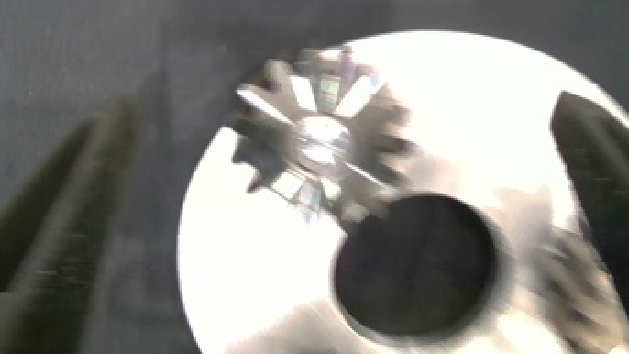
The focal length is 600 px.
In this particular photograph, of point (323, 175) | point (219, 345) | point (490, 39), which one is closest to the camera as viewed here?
point (323, 175)

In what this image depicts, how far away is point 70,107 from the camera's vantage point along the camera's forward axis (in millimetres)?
165

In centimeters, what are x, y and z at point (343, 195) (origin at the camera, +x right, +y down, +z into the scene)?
(0.6, 0.4, 12.1)

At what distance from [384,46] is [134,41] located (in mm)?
68

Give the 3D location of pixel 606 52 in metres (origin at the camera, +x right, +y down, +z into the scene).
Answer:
(0.077, -0.033, 0.159)

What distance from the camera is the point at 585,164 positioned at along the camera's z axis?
0.375 ft

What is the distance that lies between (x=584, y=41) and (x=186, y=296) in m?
0.131

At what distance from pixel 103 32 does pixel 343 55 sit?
0.076m

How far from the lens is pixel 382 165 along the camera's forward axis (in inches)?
4.69

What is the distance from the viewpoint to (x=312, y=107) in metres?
0.116

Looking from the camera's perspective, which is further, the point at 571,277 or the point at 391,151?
the point at 571,277

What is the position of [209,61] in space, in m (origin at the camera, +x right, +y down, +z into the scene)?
(-0.029, -0.032, 0.161)

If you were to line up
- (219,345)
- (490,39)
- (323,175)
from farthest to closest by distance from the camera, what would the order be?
(219,345)
(490,39)
(323,175)

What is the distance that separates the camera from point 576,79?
156 millimetres

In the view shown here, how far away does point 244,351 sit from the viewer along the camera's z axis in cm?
17.8

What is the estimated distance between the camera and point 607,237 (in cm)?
10.7

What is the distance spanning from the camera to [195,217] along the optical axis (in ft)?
0.550

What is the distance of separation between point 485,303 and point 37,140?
0.139m

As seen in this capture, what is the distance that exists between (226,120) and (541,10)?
89mm

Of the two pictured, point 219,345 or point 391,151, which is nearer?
point 391,151

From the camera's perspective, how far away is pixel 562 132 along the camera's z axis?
122mm

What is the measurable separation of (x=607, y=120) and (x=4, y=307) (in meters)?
0.106
